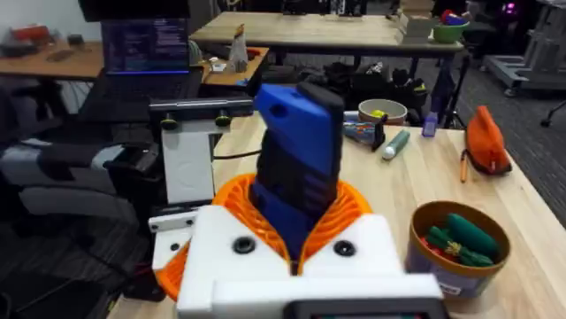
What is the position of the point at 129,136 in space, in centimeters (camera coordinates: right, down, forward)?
(-114.0, -13.3, 234.6)

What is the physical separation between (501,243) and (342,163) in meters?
0.391

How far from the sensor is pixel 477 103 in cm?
315.8

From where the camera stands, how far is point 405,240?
60.2 centimetres

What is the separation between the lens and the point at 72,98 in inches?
95.02

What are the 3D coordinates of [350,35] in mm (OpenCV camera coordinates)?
(452, -838, 2288)

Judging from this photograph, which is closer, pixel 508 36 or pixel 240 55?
pixel 240 55

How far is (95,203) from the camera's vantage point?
0.505m

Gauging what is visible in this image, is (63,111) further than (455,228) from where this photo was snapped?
Yes

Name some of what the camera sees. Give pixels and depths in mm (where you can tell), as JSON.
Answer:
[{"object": "screwdriver", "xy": [296, 164]}, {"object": "bucket", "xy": [424, 257], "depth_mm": 475}]

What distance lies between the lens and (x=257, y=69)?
5.586ft

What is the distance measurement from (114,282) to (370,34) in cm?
219.0

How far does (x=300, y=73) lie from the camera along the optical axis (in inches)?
122.24

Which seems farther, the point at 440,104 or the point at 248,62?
the point at 440,104

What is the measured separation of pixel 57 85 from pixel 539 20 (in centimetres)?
425.0

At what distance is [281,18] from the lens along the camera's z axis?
8.990ft

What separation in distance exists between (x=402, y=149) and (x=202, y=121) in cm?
61.9

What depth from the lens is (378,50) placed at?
2.130 m
